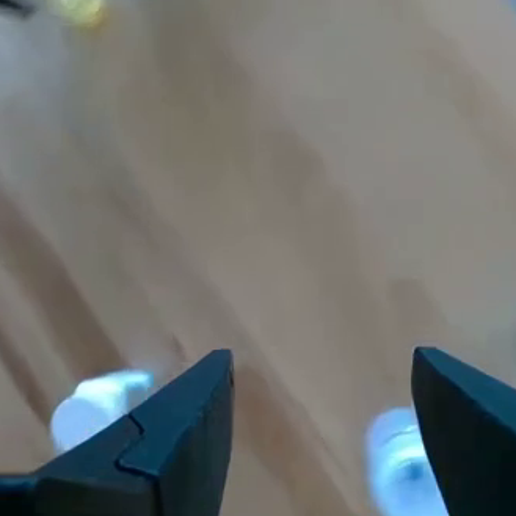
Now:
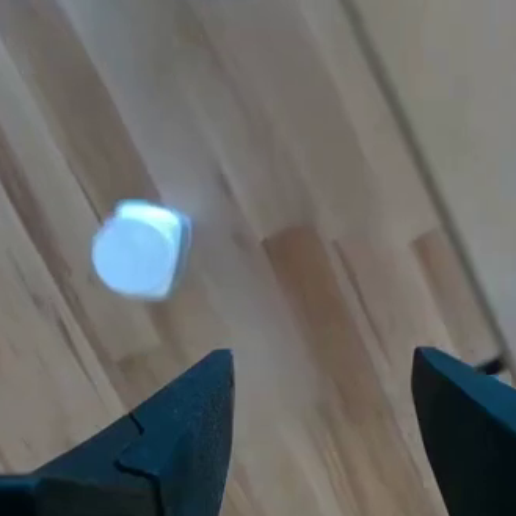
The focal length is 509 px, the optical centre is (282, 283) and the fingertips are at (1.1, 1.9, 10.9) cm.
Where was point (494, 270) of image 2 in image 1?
[321, 411]
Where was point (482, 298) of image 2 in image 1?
[318, 436]
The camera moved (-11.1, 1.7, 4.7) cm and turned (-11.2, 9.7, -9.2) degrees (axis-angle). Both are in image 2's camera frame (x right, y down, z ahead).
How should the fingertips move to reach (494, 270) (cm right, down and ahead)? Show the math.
In image 1: (321, 411)
Lens distortion: small
Without the rotation = (321, 411) rotated by (11.2, -9.7, 9.2) degrees = (222, 307)
Shift in x = 222 - 494 = -272 px
Pixels from centre = 222 - 282 = -60 px
Depth = (focal length · move right - pixels from centre · move ahead) / shift = (509 · (-11.1) - (-60) · 4.7) / (-272) = (-5649.9 - (-282)) / (-272) = -5367.9 / (-272) = 19.7 cm
Right of the camera = (x - centre x) · depth / focal length = (494 - 282) · 19.7 / 509 = 8.2 cm
Down from the camera = (y - centre y) · depth / focal length = (270 - 283) · 19.7 / 509 = -0.5 cm
From the fingertips = (right, down, depth) - fingertips = (8.2, -0.5, 19.7) - (1.1, 1.9, 10.9) = (7.1, -2.4, 8.8) cm
Between the fingers? no
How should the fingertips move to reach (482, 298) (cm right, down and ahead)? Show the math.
In image 1: (318, 436)
Lens distortion: small
Without the rotation = (318, 436) rotated by (11.2, -9.7, 9.2) degrees = (216, 330)
Shift in x = 216 - 482 = -266 px
Pixels from centre = 216 - 282 = -66 px
Depth = (focal length · move right - pixels from centre · move ahead) / shift = (509 · (-11.1) - (-66) · 4.7) / (-266) = (-5649.9 - (-310.2)) / (-266) = -5339.7 / (-266) = 20.1 cm
Right of the camera = (x - centre x) · depth / focal length = (482 - 282) · 20.1 / 509 = 7.9 cm
Down from the camera = (y - centre y) · depth / focal length = (298 - 283) · 20.1 / 509 = 0.6 cm
From the fingertips = (right, down, depth) - fingertips = (7.9, 0.6, 20.1) - (1.1, 1.9, 10.9) = (6.8, -1.3, 9.2) cm
Between the fingers? no
